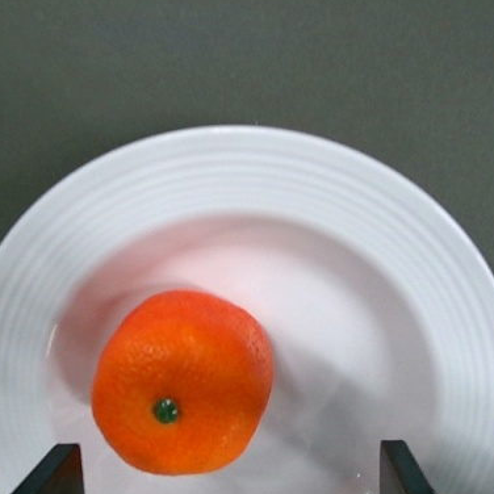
To approach the plate @ (376, 300), should a gripper at the image's centre head left or right in the picture? Answer: Right
To set a cup down as far from the plate @ (376, 300) as possible, which side of the image should it go on, right or left? Answer: Left
